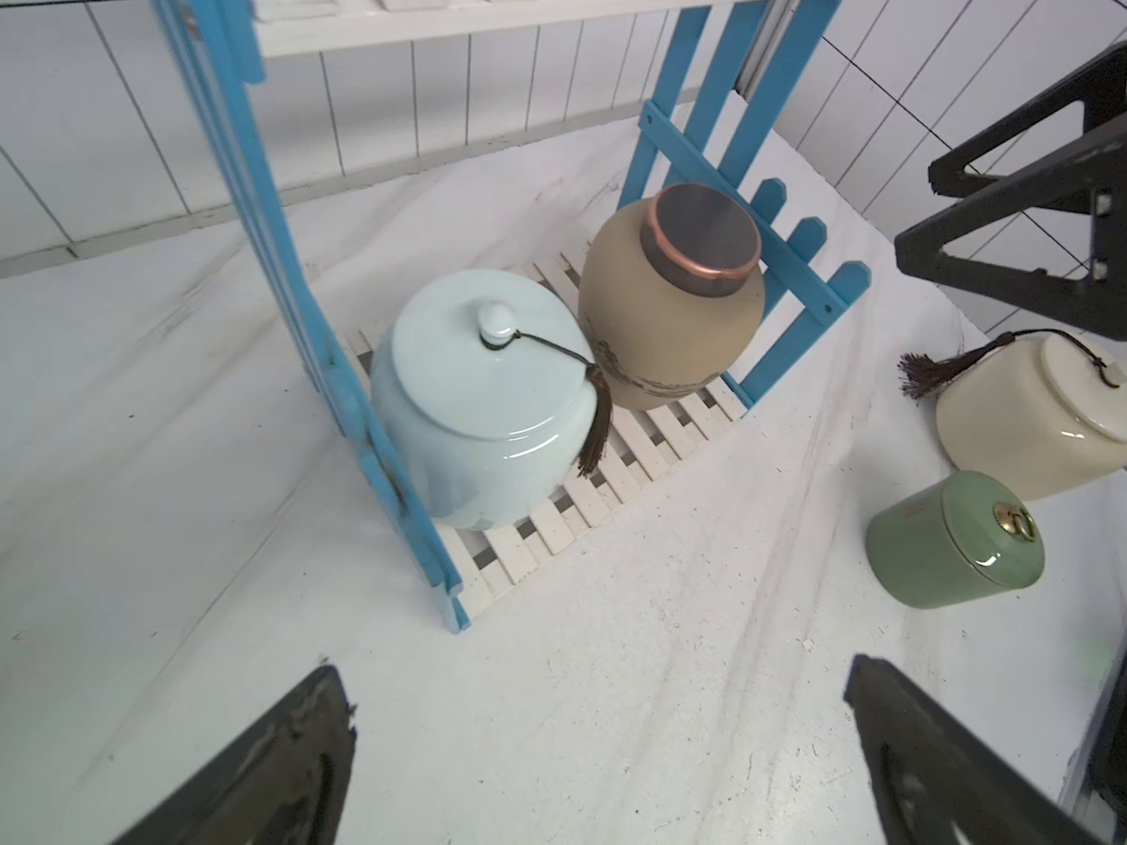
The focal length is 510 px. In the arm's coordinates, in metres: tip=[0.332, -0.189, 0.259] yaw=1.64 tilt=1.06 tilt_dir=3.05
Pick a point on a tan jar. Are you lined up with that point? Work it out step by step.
Tan jar: pixel (672, 285)
Going straight down, the gripper lands at: (477, 720)
Gap right in the picture ≈ 0.078 m
Gap up in the picture ≈ 0.199 m
Picture right, in the arm's axes = (cos(yaw), sin(yaw)) = (cos(1.64), sin(1.64)) = (-0.069, 0.998)
Picture up, in the arm's axes = (-sin(yaw), cos(yaw)) = (-0.998, -0.069)
Move = gap right × picture right + gap up × picture up = 0.078 × (-0.069, 0.998) + 0.199 × (-0.998, -0.069) = (-0.204, 0.064) m
New position = tip + move = (0.332, -0.189) + (-0.204, 0.064) = (0.128, -0.125) m
Distance to move = √((-0.204)² + 0.064²) = 0.214 m
Lined up (within 0.02 m)? 0.214 ≥ 0.02, so no
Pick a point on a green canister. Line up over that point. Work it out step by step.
Green canister: pixel (953, 545)
Going straight down, the gripper lands at: (477, 720)
Gap right in the picture ≈ 0.303 m
Gap up in the picture ≈ 0.093 m
Picture right, in the arm's axes = (cos(yaw), sin(yaw)) = (cos(1.64), sin(1.64)) = (-0.069, 0.998)
Picture up, in the arm's axes = (-sin(yaw), cos(yaw)) = (-0.998, -0.069)
Move = gap right × picture right + gap up × picture up = 0.303 × (-0.069, 0.998) + 0.093 × (-0.998, -0.069) = (-0.114, 0.296) m
New position = tip + move = (0.332, -0.189) + (-0.114, 0.296) = (0.218, 0.107) m
Distance to move = √((-0.114)² + 0.296²) = 0.317 m
Lined up already (within 0.02 m)? 0.317 ≥ 0.02, so no
